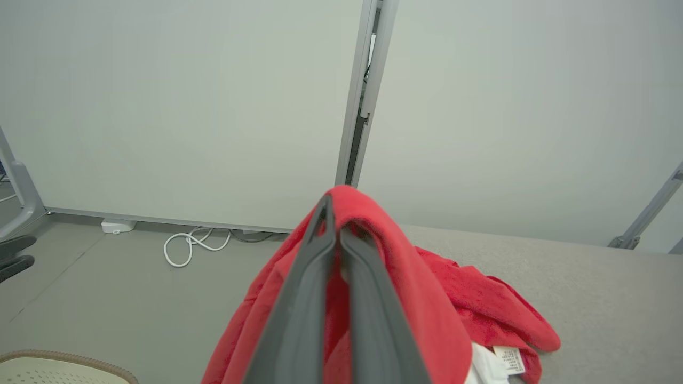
Query: camera to point <70, 136> distance pls
Measure in inches.
Result: 27.2 in.
Query: What's the camera's distance to point <482, 24>, in inches?
Result: 22.9 in.
Query: Please report the distance between the lens and point <470, 21>. Measure in inches.
Result: 22.8 in.
Query: Depth estimate for point <134, 21>, please. Measure in inches.
Result: 22.1 in.
